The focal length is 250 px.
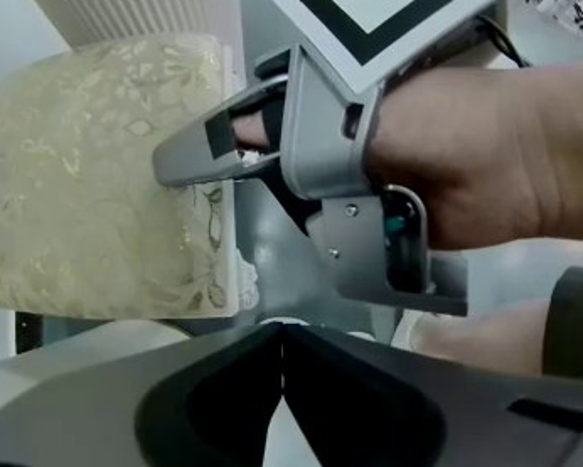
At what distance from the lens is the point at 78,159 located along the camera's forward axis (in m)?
0.144

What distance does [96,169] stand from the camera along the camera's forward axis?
14.7cm

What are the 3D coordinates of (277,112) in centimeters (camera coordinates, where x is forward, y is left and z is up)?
(12.0, 0.7, 6.2)

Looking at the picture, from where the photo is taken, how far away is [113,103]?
0.500ft

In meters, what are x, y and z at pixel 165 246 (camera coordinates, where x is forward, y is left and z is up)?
(0.158, 0.083, -0.010)

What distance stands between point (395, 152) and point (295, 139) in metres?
0.047

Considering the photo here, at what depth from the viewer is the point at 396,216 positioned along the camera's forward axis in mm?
126

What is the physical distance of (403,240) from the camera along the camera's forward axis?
13.0cm

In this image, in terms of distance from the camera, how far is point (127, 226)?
152mm

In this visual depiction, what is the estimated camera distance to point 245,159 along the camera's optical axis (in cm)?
13.0

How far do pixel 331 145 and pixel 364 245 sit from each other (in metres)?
0.051

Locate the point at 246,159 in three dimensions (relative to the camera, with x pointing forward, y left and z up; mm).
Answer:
(130, 24, 39)

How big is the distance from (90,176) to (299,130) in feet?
0.489

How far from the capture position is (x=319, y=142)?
11.2 cm

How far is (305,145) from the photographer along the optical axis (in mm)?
114
